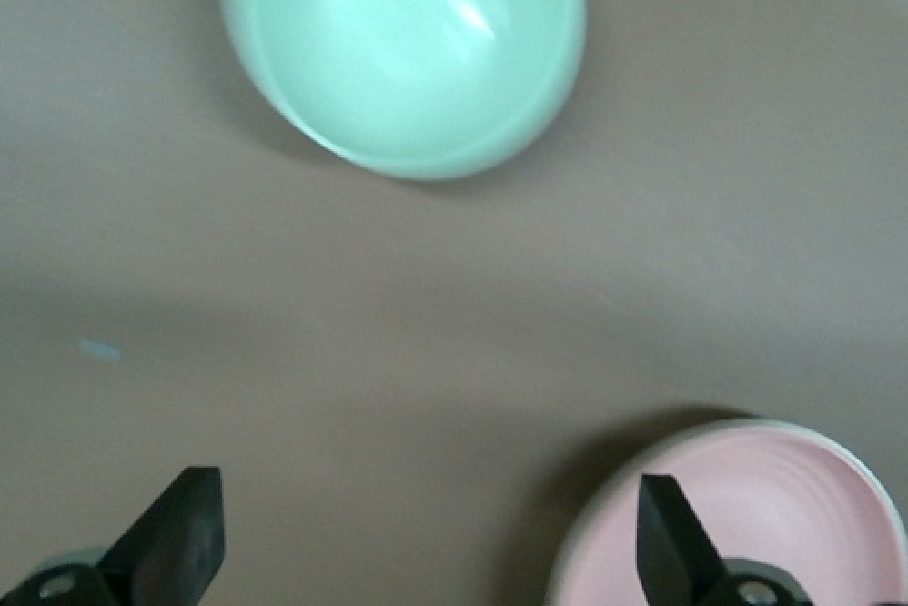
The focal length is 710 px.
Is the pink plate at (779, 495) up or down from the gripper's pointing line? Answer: down
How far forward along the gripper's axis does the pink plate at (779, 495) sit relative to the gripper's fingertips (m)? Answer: 0.187
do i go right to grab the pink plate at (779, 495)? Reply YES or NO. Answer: YES
